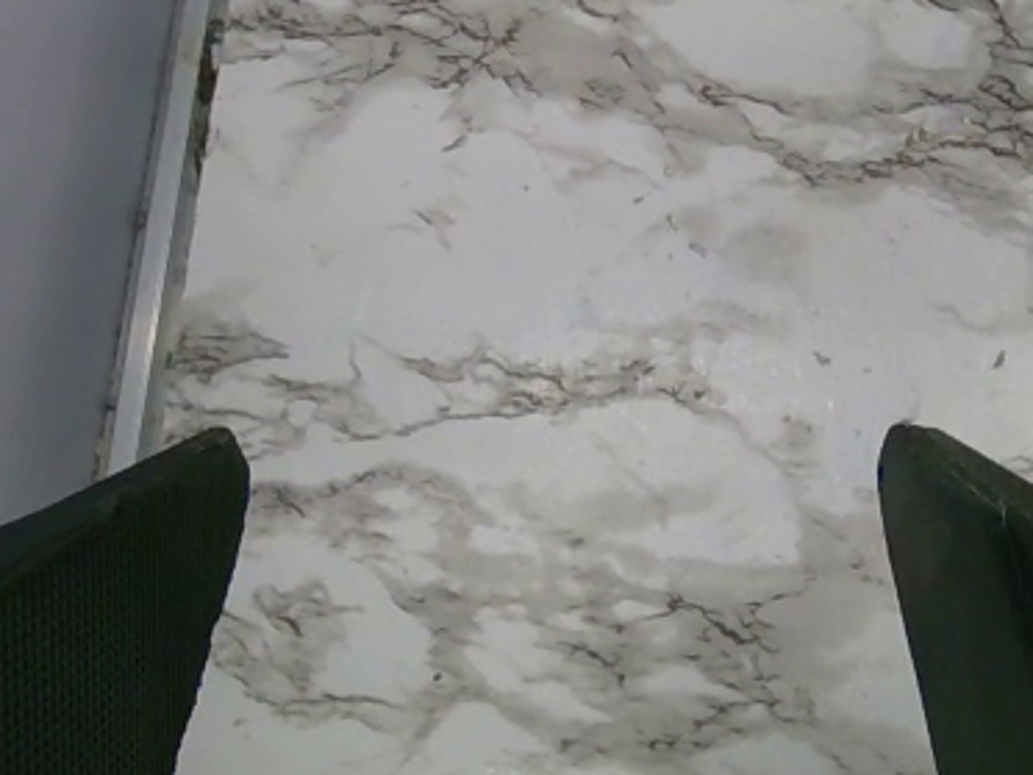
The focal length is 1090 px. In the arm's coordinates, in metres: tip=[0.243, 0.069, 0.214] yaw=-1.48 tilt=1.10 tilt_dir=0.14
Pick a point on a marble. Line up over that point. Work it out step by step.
Marble: pixel (776, 51)
Where the gripper would land: (649, 516)
Offset right in the image ≈ 0.045 m
Offset up in the image ≈ 0.155 m
Image right, in the arm's axes = (cos(yaw), sin(yaw)) = (cos(-1.48), sin(-1.48)) = (0.091, -0.996)
Image up, in the arm's axes = (-sin(yaw), cos(yaw)) = (0.996, 0.091)
Move = offset right × image right + offset up × image up = 0.045 × (0.091, -0.996) + 0.155 × (0.996, 0.091) = (0.158, -0.031) m
New position = tip + move = (0.243, 0.069) + (0.158, -0.031) = (0.401, 0.038) m
Distance to move = √(0.158² + (-0.031)²) = 0.161 m
Lined up to begin with (within 0.02 m)? 0.161 ≥ 0.02, so no
